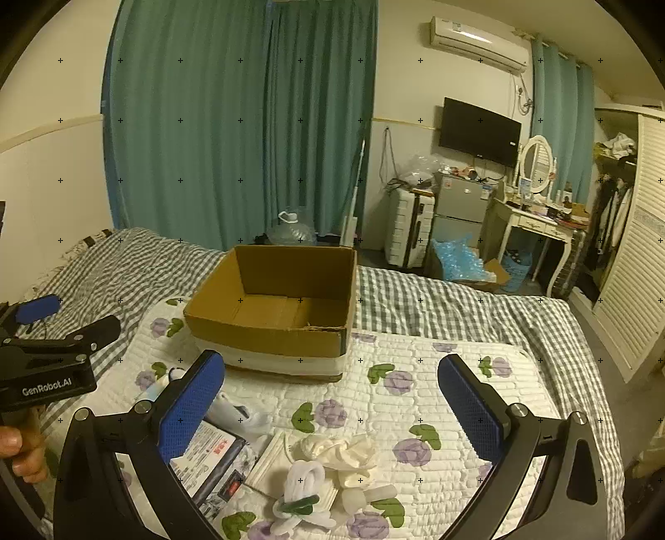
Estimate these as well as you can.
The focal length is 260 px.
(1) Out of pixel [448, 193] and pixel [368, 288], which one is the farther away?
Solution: The more distant is pixel [448, 193].
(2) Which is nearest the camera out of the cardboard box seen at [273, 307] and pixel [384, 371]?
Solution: I'd say pixel [384, 371].
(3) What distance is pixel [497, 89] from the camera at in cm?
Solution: I'd estimate 134 cm.
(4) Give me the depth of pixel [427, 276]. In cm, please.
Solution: 180 cm, roughly.
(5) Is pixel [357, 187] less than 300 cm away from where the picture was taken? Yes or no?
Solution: Yes
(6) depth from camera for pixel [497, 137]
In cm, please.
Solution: It's roughly 152 cm from the lens.
